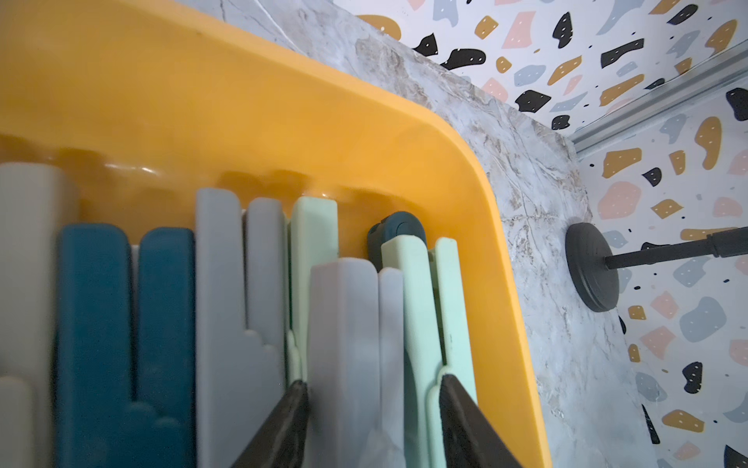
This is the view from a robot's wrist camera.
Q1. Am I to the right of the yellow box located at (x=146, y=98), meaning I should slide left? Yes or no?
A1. yes

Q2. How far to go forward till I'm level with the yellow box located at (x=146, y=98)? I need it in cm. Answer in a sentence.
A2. Projected onto the approach axis, the distance from the fingertips to the yellow box located at (x=146, y=98) comes to 3.9 cm.

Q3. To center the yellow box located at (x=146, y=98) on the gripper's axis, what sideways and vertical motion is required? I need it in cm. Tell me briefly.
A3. Go 7.6 cm left and 8.9 cm up.

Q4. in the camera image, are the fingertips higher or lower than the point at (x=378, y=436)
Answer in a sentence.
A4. The fingertips are higher in the camera image.

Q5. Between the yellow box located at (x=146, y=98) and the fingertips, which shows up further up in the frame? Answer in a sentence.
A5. The yellow box located at (x=146, y=98) is further up in the frame.

